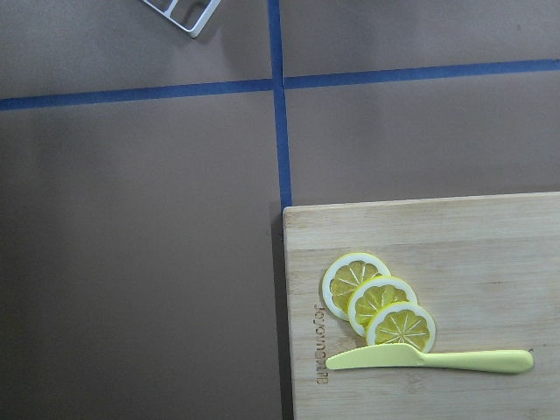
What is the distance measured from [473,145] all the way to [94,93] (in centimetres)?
33.1

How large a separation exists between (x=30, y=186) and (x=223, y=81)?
19.5 cm

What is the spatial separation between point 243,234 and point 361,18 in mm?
211

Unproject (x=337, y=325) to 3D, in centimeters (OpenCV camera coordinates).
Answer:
(4.9, 9.6, 34.8)

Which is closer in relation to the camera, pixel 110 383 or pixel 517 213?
pixel 517 213

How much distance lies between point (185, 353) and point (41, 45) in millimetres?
299

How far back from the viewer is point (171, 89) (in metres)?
0.35

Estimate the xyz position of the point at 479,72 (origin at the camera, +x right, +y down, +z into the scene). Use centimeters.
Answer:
(16.9, -12.0, 34.6)

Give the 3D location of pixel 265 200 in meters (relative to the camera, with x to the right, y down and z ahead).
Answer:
(-0.013, -0.010, 0.357)

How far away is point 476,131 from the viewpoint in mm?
349

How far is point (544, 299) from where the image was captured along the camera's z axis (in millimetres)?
342

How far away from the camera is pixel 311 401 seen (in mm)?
353

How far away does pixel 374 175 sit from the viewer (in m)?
0.35

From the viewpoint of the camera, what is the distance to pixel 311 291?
13.65 inches

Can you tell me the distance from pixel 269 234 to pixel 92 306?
17.3cm

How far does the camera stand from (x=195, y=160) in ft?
1.17

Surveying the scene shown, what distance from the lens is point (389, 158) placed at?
1.156ft

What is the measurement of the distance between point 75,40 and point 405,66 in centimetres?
28.5

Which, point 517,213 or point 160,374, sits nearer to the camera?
point 517,213

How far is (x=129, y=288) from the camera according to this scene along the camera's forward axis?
0.36 m
